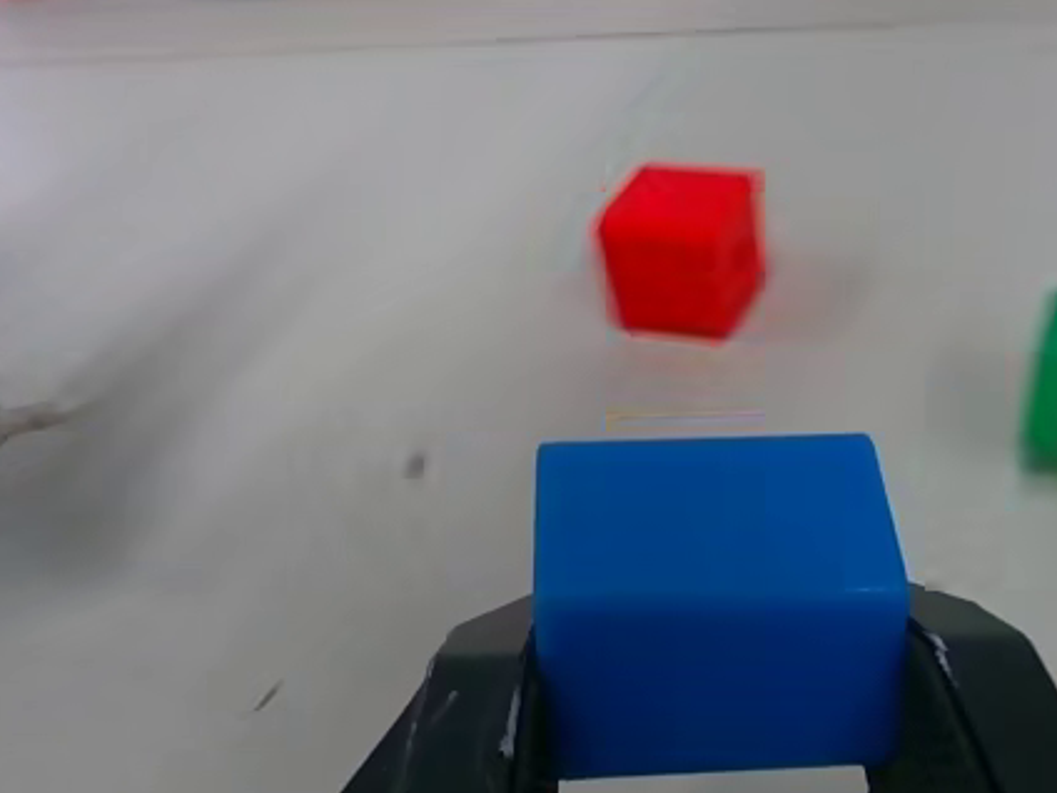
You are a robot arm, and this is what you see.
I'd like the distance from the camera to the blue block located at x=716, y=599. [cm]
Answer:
The camera is 7.6 centimetres from the blue block located at x=716, y=599.
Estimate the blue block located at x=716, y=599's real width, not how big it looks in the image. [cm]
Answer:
I'd estimate 3.0 centimetres.
